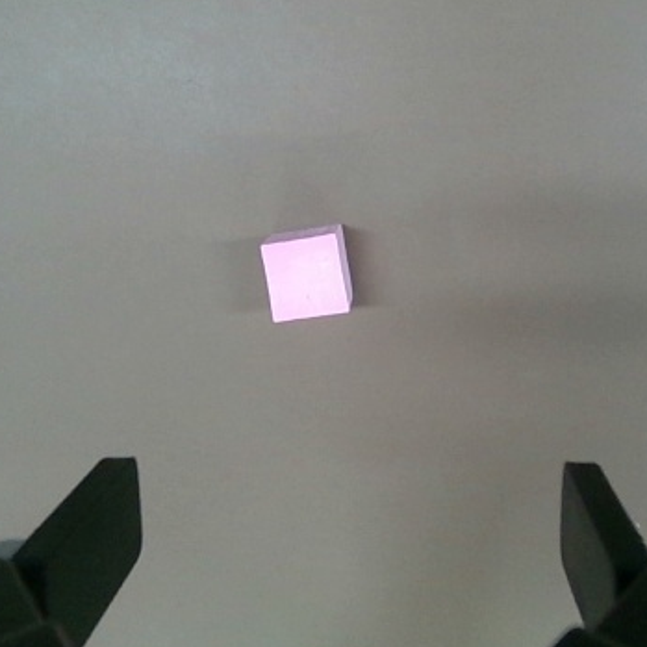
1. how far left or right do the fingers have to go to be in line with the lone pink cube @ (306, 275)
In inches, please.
Left: 2.3 in
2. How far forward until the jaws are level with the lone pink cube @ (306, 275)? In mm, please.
389 mm
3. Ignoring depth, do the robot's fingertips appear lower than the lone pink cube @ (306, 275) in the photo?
Yes
